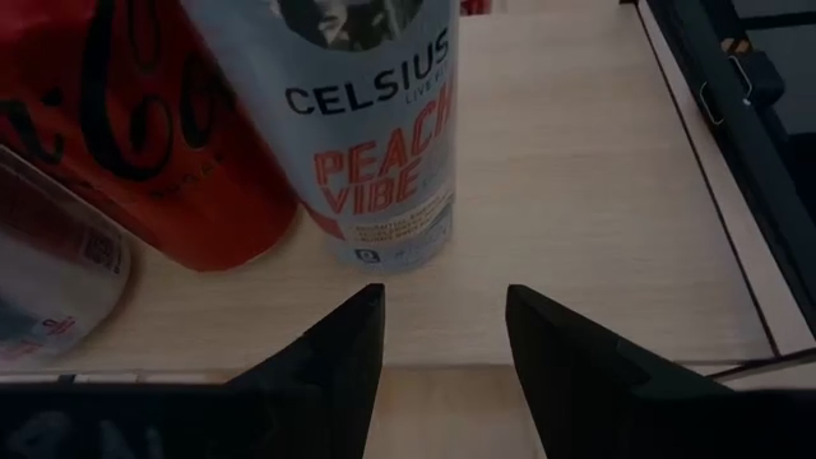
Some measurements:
left or right for the orange can at pixel (123, 119)
left
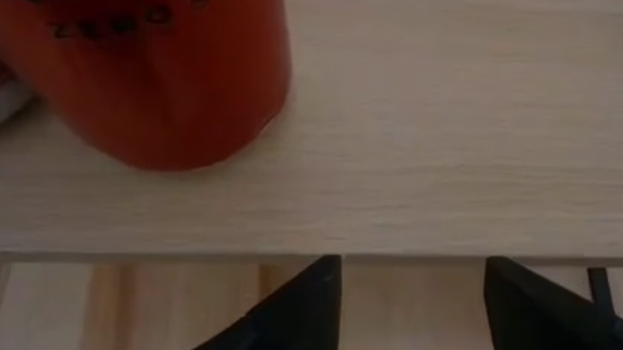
left or right for the red can at pixel (128, 11)
left
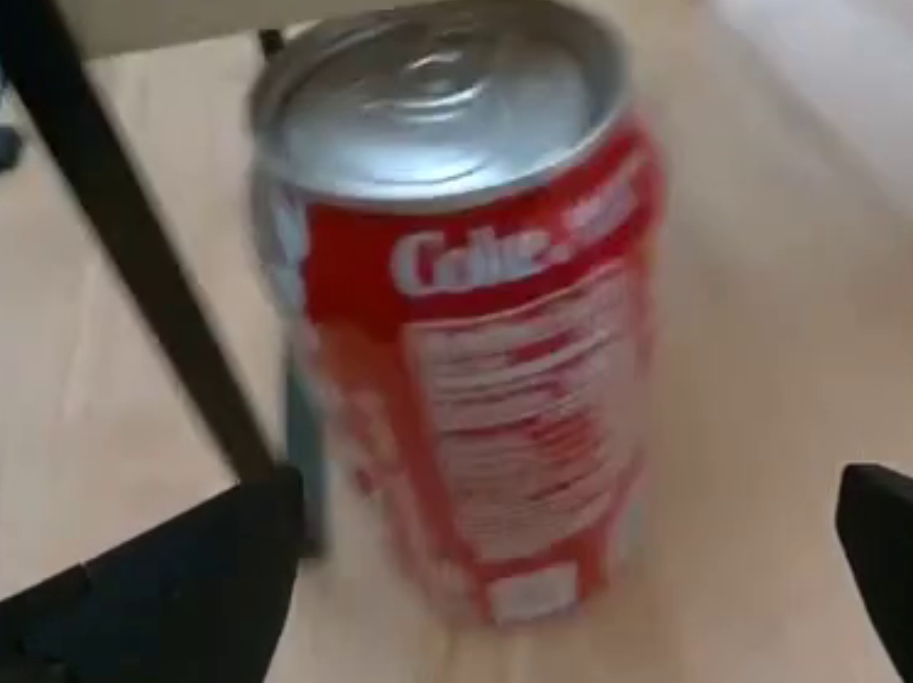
left or right for the can at pixel (458, 177)
left
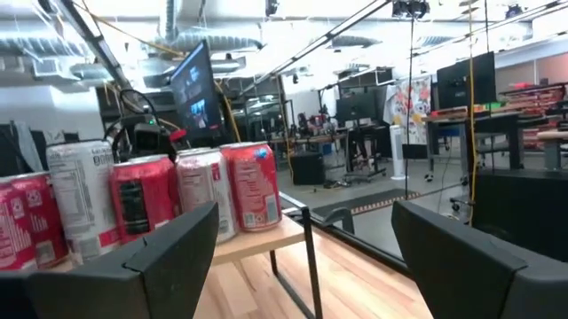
left or right for the red Coca-Cola can at pixel (16, 244)
left
